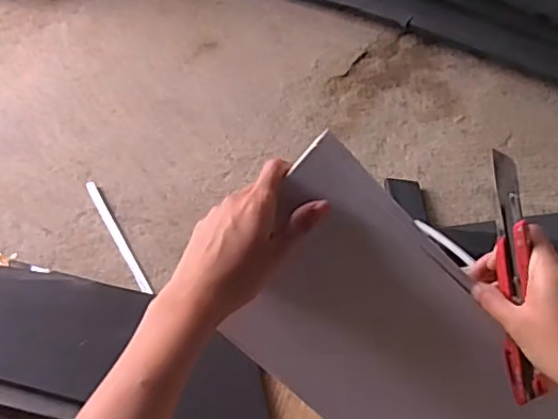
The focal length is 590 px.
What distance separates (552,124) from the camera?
1027 mm

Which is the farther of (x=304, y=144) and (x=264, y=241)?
(x=304, y=144)

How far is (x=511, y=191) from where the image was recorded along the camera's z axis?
387 millimetres

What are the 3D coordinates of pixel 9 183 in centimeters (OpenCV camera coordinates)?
(-47.2, -4.4, 108.0)

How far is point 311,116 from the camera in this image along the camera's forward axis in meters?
1.104

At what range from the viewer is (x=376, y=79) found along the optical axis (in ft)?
3.773

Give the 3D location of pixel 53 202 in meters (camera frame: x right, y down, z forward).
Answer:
(-0.382, -0.012, 1.043)

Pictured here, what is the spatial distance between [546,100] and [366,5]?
425 mm

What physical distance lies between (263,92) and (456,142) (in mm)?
382

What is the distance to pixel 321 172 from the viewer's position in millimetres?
423

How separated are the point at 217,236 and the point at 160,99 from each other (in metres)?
0.822

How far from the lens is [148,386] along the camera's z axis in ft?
1.071

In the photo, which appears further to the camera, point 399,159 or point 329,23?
point 329,23

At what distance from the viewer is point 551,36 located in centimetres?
104.9

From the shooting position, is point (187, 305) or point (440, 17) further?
point (440, 17)

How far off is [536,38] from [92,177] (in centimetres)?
83.0

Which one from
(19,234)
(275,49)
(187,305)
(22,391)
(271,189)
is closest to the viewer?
(187,305)

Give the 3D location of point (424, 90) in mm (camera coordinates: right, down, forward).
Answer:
(277, -227, 1118)

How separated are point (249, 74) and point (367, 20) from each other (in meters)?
0.284

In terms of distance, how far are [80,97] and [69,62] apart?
12.9 centimetres

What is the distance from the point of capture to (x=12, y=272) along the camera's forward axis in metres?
0.860

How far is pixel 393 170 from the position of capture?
1003 mm

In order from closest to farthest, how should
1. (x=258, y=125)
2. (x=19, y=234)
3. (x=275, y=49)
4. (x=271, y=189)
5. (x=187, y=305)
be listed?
(x=187, y=305) < (x=271, y=189) < (x=19, y=234) < (x=258, y=125) < (x=275, y=49)
